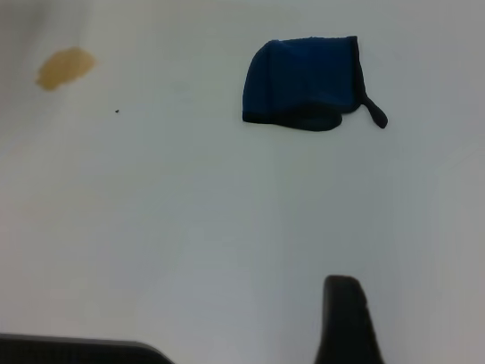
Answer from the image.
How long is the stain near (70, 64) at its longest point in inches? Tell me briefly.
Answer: Maybe 2.7 in.
